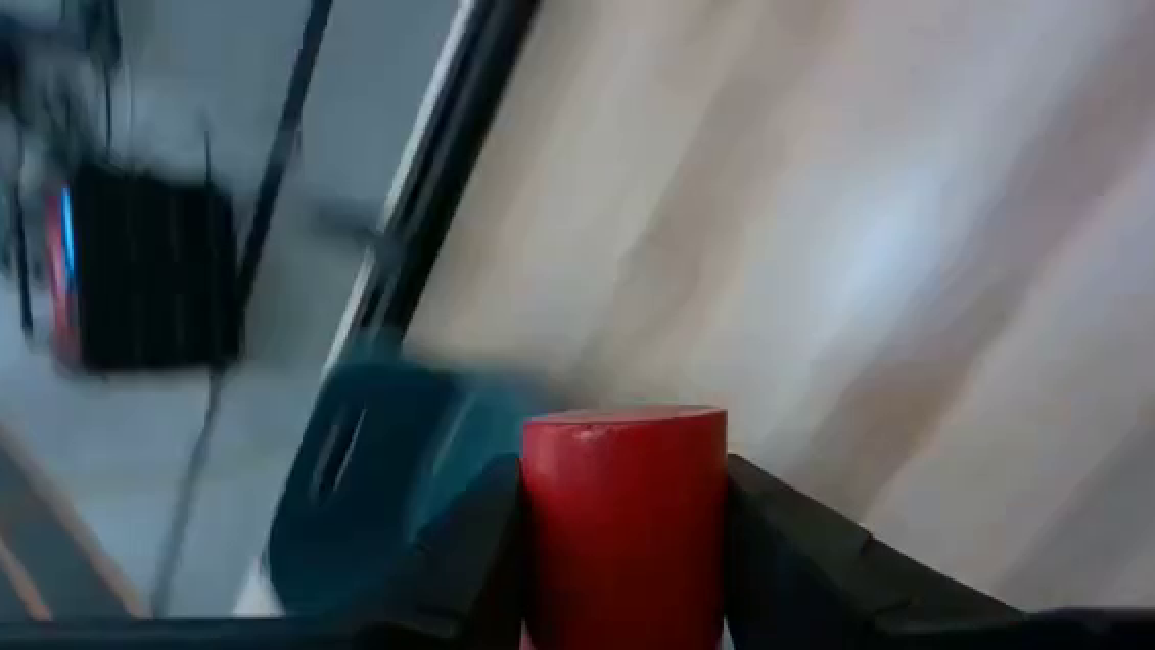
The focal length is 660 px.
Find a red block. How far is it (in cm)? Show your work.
Position in the image: (624, 536)
Endpoints: (533, 570), (719, 572)
Size in pixels = √((719 - 533)² + (572 - 570)²) = 186 px
True size ≈ 2.5 cm
Distance = focal length · true size / size in pixels = 660 · 2.5 / 186 = 8.9 cm
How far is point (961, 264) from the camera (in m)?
0.213
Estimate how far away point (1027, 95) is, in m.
0.201
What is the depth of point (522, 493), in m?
0.091
